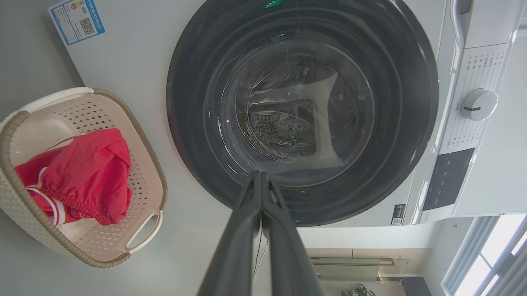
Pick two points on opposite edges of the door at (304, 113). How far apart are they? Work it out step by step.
Actual size ≈ 45.9 cm
Endpoints: (167, 113), (435, 113)
Size in the image = 435 − 167 = 268 px
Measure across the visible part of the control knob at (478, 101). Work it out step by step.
Actual size ≈ 5.3 cm
Endpoints: (473, 121), (483, 88)
Size in the image = √((483 − 473)² + (121 − 88)²) = 34 px
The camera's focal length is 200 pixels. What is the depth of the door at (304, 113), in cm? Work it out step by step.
Distance = focal length × actual size ÷ size in the image = 200 × 45.9 ÷ 268 = 34.3 cm
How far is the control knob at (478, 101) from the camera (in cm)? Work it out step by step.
Distance = focal length × actual size ÷ size in the image = 200 × 5.3 ÷ 34 = 31.2 cm
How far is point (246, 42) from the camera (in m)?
0.338
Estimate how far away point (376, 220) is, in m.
0.473
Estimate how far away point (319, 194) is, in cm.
44.4
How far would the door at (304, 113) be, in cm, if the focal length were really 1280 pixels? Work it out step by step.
Distance = focal length × actual size ÷ size in the image = 1280 × 45.9 ÷ 268 = 219.2 cm
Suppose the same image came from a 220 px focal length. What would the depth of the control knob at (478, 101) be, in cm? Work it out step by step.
Distance = focal length × actual size ÷ size in the image = 220 × 5.3 ÷ 34 = 34.3 cm
